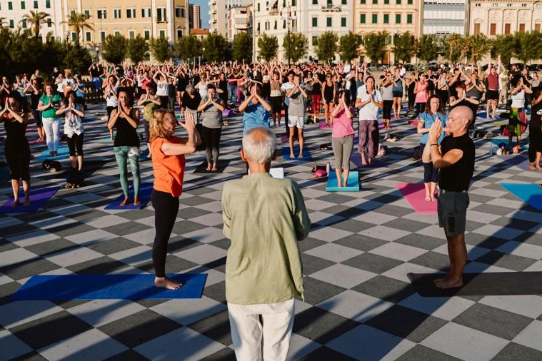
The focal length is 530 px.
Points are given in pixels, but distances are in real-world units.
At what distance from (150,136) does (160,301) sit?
6.12 feet

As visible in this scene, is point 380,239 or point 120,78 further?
point 120,78

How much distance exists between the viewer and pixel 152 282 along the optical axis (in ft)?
20.2

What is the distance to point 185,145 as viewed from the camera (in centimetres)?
570

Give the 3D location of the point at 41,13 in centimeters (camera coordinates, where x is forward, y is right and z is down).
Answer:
(7377, -3221, -2354)

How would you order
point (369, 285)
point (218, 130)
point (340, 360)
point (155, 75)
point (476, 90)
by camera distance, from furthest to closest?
point (155, 75)
point (476, 90)
point (218, 130)
point (369, 285)
point (340, 360)

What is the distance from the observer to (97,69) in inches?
1585

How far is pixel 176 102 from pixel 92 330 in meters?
23.9

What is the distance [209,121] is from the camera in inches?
464

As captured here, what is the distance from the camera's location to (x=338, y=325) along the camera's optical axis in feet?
16.8

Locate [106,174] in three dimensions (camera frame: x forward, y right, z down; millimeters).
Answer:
(12164, -3797, -142)

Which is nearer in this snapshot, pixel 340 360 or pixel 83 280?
pixel 340 360

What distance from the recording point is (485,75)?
23.3 m

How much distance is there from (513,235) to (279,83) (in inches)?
471

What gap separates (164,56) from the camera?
247 ft

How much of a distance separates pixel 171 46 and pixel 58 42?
1401 inches

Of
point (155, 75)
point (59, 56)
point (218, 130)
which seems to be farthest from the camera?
point (59, 56)

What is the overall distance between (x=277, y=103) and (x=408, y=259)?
13.0 m

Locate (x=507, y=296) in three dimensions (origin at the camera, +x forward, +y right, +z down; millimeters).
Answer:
(5712, 2538, 1245)

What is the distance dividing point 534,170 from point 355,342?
364 inches

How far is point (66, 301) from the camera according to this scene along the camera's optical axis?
5696 millimetres

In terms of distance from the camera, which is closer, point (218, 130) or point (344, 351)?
point (344, 351)

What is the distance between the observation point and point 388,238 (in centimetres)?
767
